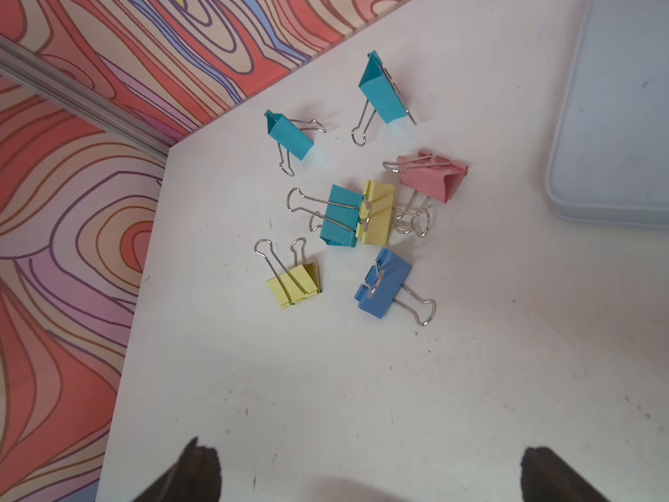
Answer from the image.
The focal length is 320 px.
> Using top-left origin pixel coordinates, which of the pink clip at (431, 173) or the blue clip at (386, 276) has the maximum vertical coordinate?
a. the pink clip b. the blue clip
b
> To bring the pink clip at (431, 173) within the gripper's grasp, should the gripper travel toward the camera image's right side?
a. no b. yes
b
